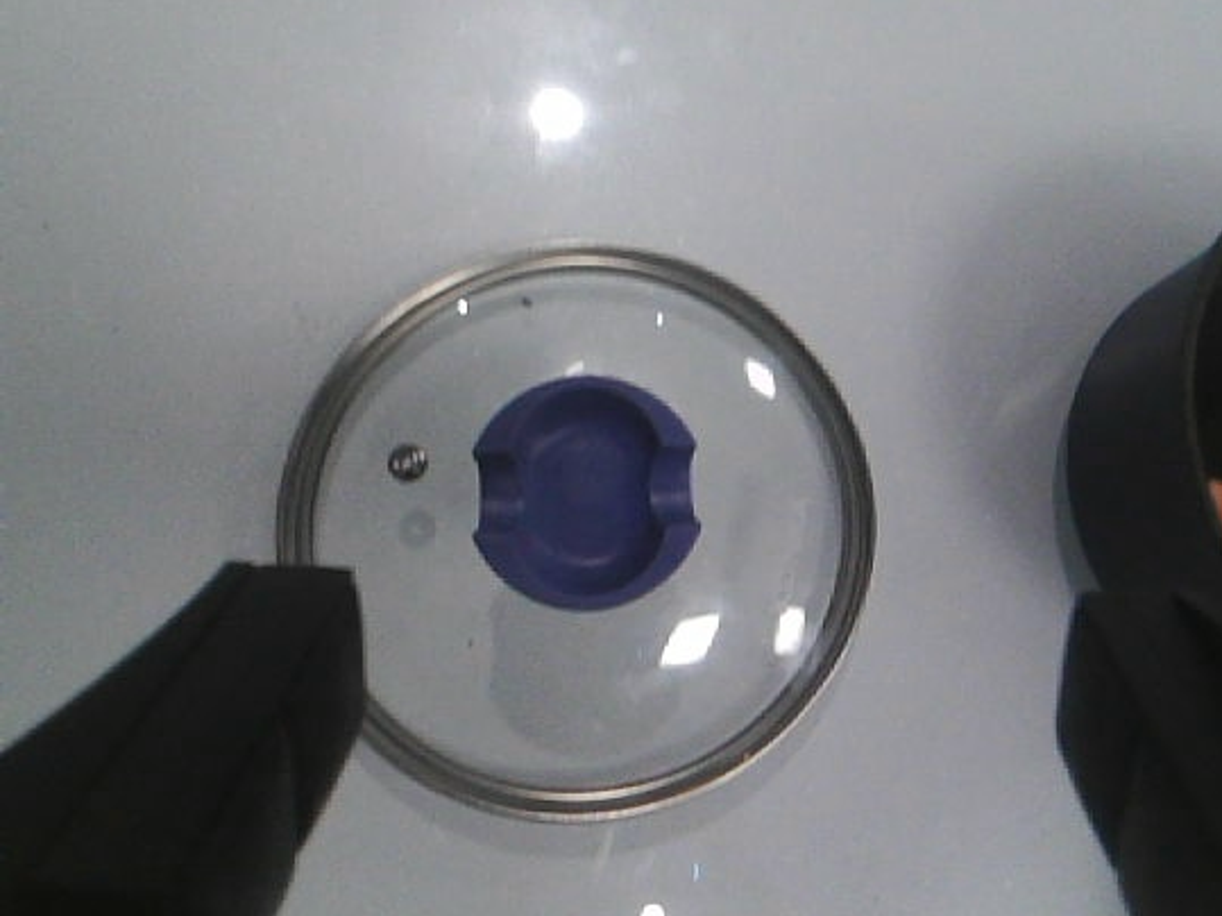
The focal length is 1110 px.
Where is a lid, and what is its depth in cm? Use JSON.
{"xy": [581, 470], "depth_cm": 29.1}
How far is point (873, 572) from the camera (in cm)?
34.5
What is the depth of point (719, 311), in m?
0.36
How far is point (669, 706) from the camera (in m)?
0.33
